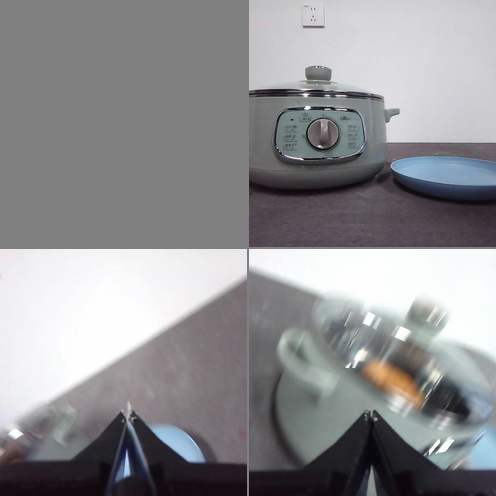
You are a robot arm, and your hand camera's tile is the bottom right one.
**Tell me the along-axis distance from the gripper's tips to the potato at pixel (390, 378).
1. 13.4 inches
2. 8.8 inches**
2

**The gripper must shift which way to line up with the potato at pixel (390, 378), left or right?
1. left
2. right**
2

